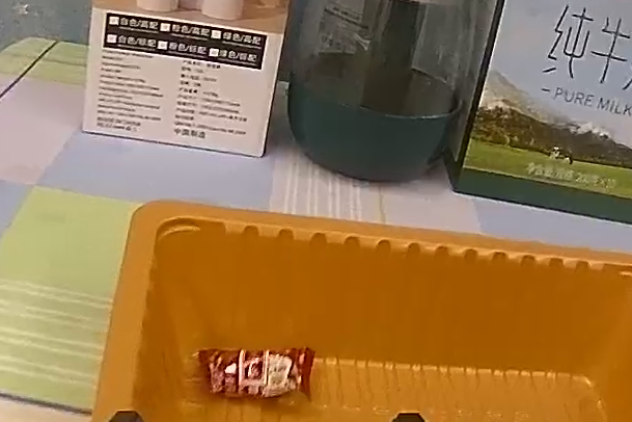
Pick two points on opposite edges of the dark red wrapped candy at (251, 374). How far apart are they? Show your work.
True size ≈ 4.9 cm
Opposite edges: (203, 375), (311, 373)
Size in the image = √((311 − 203)² + (375 − 373)²) = 108 px
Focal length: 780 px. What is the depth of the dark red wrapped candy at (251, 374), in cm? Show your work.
Distance from the camera = focal length × true size / size in the image = 780 × 4.9 / 108 = 35.4 cm
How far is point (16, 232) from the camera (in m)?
0.44
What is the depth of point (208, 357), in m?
0.36
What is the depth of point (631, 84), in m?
0.51
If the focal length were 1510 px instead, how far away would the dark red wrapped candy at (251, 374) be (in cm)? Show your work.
Distance from the camera = focal length × true size / size in the image = 1510 × 4.9 / 108 = 68.5 cm
